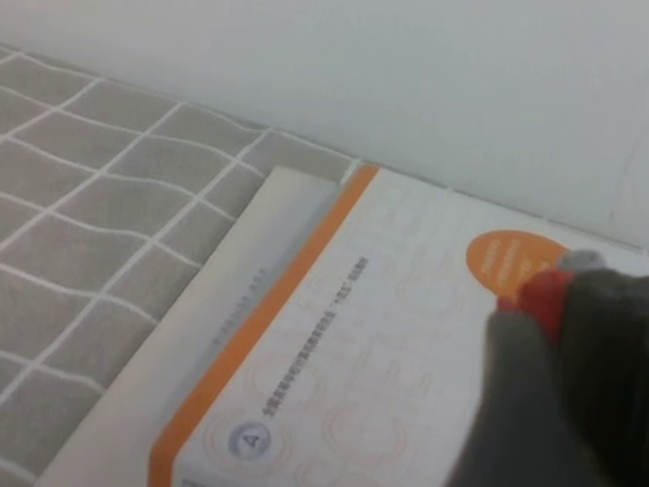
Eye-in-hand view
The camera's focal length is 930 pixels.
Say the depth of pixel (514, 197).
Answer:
Approximately 462 mm.
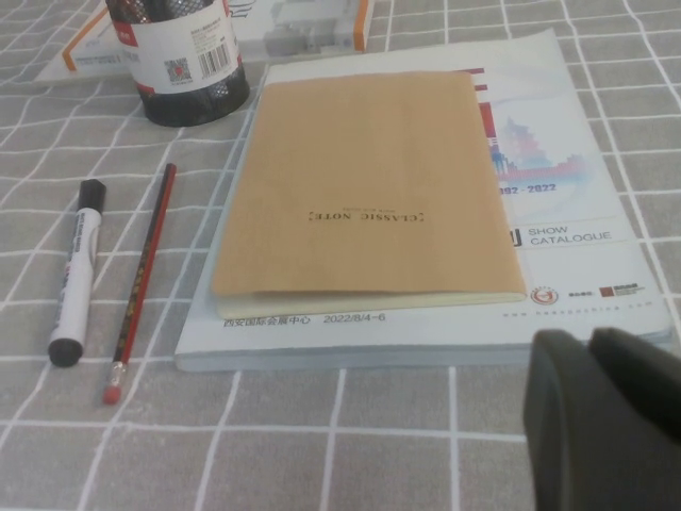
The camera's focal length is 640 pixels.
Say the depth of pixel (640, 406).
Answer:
Approximately 86 mm.
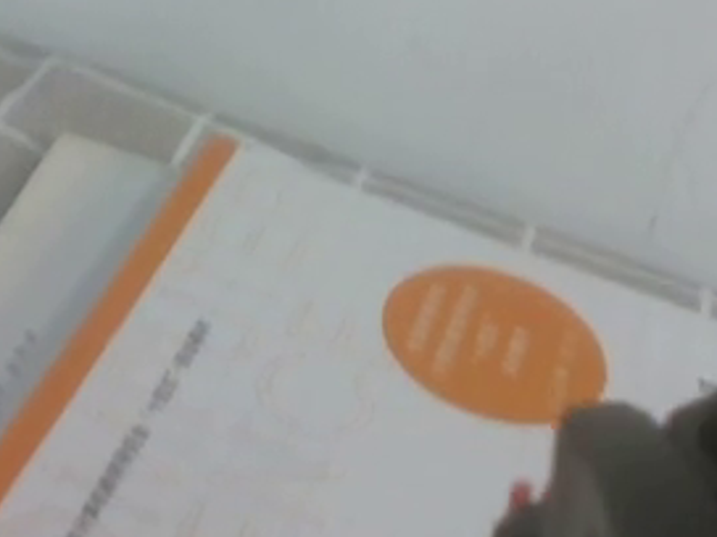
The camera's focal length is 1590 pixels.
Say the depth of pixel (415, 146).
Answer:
Approximately 462 mm.
